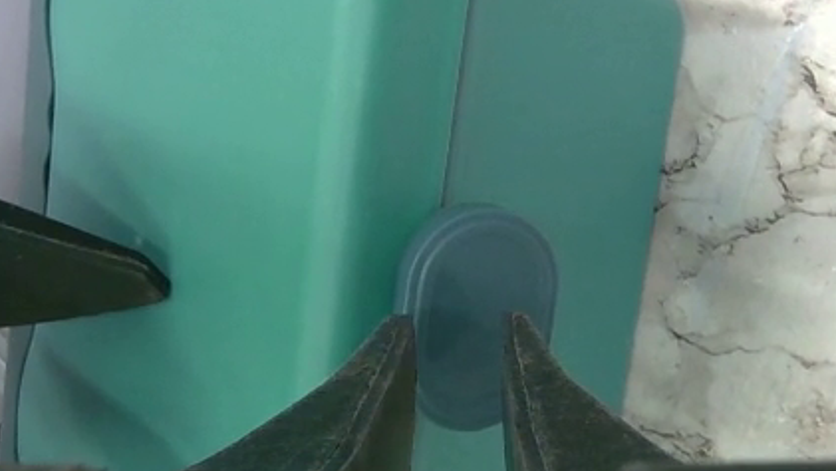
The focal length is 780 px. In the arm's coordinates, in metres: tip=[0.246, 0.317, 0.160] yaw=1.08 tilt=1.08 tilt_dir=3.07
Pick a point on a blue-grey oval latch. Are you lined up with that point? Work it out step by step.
Blue-grey oval latch: pixel (475, 267)
Spot straight below the gripper: (726, 307)
Error right in the picture ≈ -0.004 m
Error up in the picture ≈ 0.012 m
Picture right, in the arm's axes = (cos(yaw), sin(yaw)) = (cos(1.08), sin(1.08)) = (0.471, 0.882)
Picture up, in the arm's axes = (-sin(yaw), cos(yaw)) = (-0.882, 0.471)
Move = error right · picture right + error up · picture up = -0.004 · (0.471, 0.882) + 0.012 · (-0.882, 0.471) = (-0.012, 0.002) m
Goal = tip + move = (0.246, 0.317) + (-0.012, 0.002) = (0.234, 0.319) m
Distance to move = √((-0.012)² + 0.002²) = 0.012 m
Lined up (within 0.02 m)? 0.012 < 0.02, so yes
